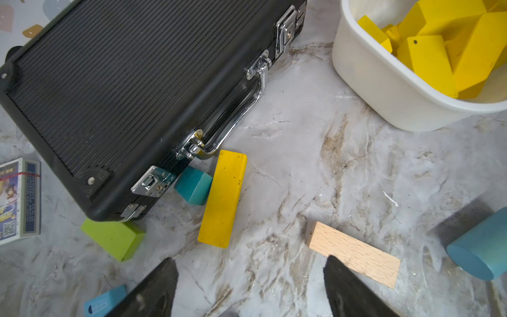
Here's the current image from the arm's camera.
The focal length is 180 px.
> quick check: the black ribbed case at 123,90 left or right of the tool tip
left
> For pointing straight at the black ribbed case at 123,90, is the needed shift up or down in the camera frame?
up
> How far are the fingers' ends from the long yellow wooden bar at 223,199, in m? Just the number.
0.090
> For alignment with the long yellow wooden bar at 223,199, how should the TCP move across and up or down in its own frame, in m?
0.028 to the left and 0.022 down
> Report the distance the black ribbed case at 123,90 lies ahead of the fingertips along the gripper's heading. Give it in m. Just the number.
0.115
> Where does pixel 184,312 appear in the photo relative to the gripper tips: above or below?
below
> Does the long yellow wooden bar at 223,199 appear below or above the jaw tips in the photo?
above
